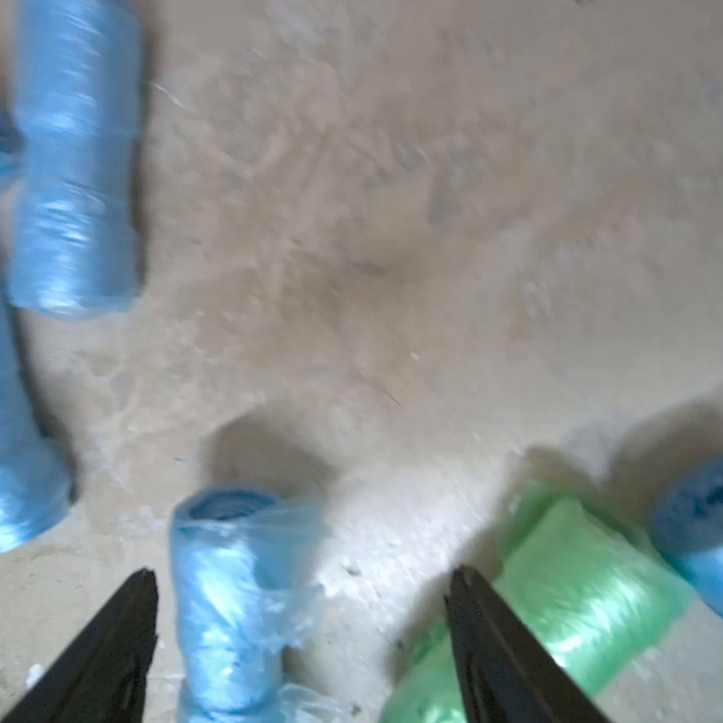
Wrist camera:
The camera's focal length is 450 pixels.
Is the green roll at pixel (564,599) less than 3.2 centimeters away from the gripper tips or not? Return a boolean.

False

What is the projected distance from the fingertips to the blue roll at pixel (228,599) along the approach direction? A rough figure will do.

About 1 inch.

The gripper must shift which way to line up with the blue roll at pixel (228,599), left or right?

Left.

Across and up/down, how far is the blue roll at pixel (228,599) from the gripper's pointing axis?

To line the gripper up with the blue roll at pixel (228,599) in its own frame, it should move 2.4 centimeters left and 4.3 centimeters down.

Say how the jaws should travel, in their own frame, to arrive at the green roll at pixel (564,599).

Go 7.0 centimeters right, 2.5 centimeters down and 1.7 centimeters forward.

